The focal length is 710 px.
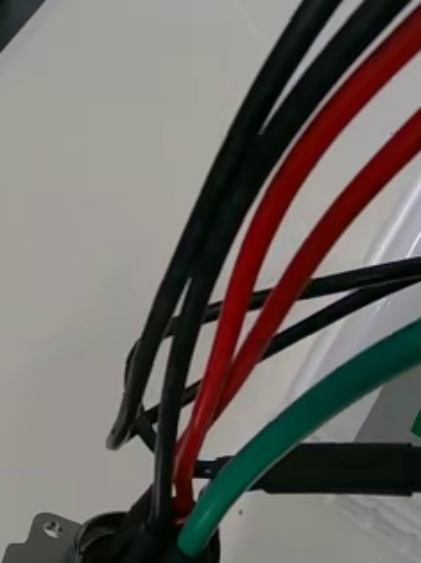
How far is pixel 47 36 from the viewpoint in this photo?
0.433m

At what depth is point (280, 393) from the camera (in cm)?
35.9

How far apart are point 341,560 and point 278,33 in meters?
0.304

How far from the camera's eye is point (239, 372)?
0.095 meters

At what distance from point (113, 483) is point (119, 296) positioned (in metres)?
0.097

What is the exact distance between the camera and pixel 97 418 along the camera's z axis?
0.350m

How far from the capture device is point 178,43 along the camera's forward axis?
0.436 meters

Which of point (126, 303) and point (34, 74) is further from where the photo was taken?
point (34, 74)

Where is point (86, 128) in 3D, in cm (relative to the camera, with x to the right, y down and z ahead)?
(-7.3, -9.0, 41.1)

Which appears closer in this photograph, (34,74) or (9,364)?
(9,364)

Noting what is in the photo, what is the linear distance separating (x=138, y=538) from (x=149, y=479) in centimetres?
25.1

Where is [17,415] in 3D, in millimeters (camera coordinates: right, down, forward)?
(-98, 68, 348)

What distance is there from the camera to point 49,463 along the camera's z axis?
0.340 meters

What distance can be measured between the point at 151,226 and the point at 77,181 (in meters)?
0.051

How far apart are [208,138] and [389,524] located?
228 mm

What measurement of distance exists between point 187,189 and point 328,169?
0.257ft

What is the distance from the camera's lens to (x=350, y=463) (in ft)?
0.304

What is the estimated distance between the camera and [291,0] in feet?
1.484

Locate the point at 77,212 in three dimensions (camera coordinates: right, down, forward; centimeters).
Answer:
(-7.5, -3.9, 39.1)

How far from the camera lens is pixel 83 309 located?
0.370 meters

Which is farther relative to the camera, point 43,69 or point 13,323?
point 43,69
